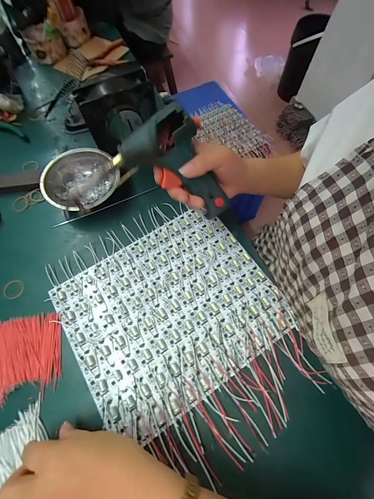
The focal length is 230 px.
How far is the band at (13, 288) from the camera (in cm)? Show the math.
Endpoints: (3, 289), (24, 289)
Real span: about 3.2 cm
Span in the image = 24 - 3 = 21 px
Depth = focal length * real span / span in the image = 230 * 3.2 / 21 = 35.0 cm
